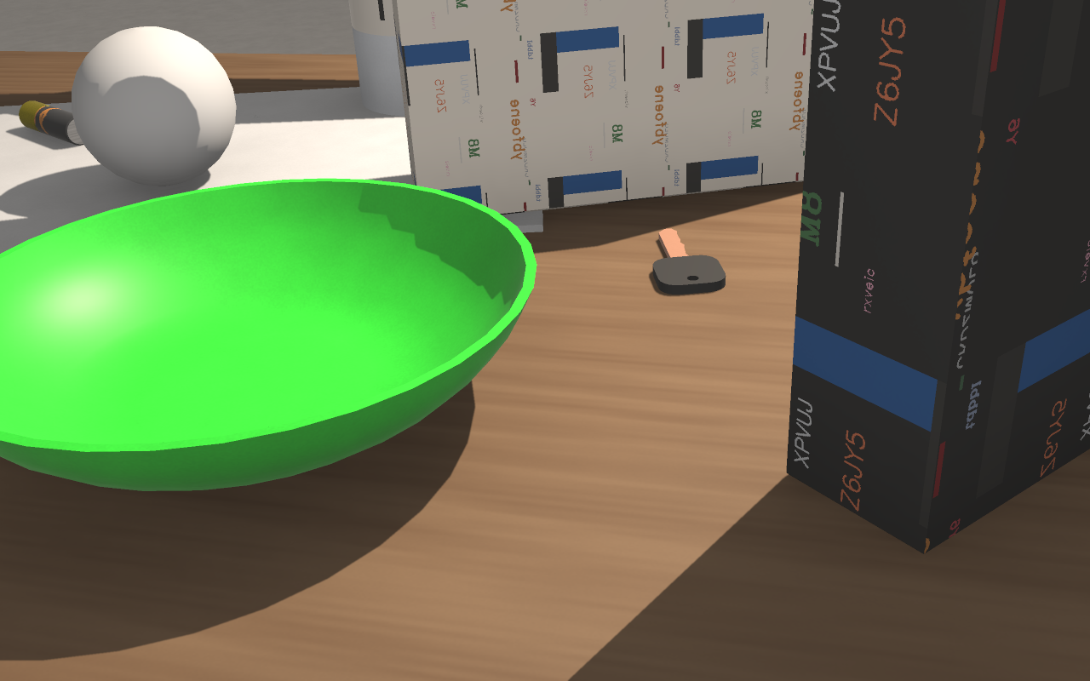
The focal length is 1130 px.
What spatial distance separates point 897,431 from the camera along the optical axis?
0.820ft

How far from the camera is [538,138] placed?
0.433 meters

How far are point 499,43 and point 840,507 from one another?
22.3cm

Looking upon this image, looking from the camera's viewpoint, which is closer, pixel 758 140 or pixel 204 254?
pixel 204 254

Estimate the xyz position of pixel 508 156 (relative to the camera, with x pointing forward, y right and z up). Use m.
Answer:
(0.434, -0.014, 0.071)

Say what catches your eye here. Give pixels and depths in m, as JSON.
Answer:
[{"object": "ball", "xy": [153, 105], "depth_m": 0.454}, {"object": "bowl", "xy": [248, 329], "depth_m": 0.366}]

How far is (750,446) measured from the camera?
0.299 m

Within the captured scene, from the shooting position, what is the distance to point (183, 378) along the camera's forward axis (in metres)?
0.339

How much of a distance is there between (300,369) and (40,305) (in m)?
0.083

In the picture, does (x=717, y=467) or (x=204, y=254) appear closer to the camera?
(x=717, y=467)

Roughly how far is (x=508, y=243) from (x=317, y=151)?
0.220 metres

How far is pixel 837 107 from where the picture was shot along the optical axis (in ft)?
0.771

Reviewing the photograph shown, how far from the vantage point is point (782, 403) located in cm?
31.7

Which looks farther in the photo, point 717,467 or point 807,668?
point 717,467

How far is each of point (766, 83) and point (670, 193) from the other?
2.20 inches

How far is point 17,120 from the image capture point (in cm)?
60.1

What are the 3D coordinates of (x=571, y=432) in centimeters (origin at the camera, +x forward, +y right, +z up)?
(30.9, 0.7, -2.5)

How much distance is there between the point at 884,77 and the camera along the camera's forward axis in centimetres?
22.3
